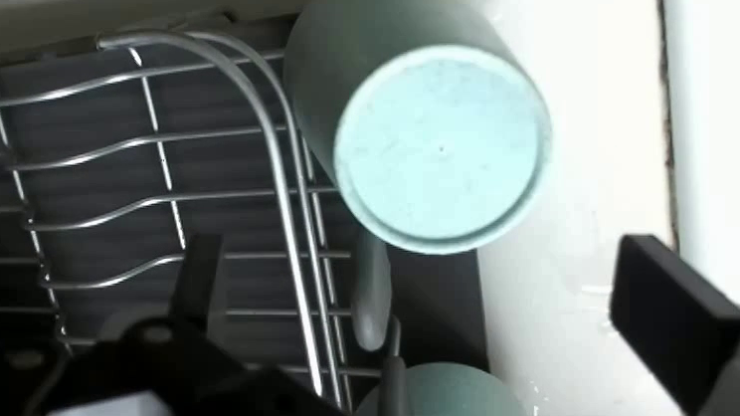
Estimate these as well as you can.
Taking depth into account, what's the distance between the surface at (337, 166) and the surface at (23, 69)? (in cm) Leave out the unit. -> 22.9
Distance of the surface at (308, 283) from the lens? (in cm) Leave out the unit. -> 34.8
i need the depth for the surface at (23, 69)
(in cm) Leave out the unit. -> 34.0
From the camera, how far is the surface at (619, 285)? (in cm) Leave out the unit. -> 16.6
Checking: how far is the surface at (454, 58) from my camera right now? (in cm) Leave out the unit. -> 17.9
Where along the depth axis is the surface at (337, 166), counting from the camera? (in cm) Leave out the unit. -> 18.7
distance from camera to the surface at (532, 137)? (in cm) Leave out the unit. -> 19.1
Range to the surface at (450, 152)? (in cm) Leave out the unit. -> 18.9
